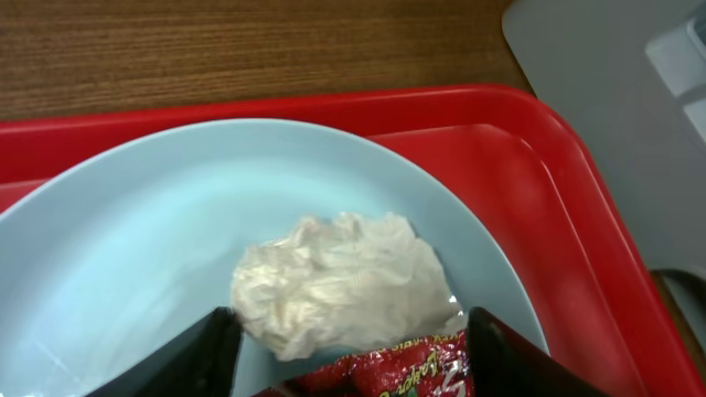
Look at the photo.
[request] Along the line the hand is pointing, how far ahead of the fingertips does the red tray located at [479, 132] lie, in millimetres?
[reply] Around 107 mm
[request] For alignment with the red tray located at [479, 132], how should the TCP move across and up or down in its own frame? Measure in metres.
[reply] Right: 0.064 m, then up: 0.023 m
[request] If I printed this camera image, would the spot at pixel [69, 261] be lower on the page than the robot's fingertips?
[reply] No
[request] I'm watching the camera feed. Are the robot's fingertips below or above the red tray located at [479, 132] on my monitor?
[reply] Below
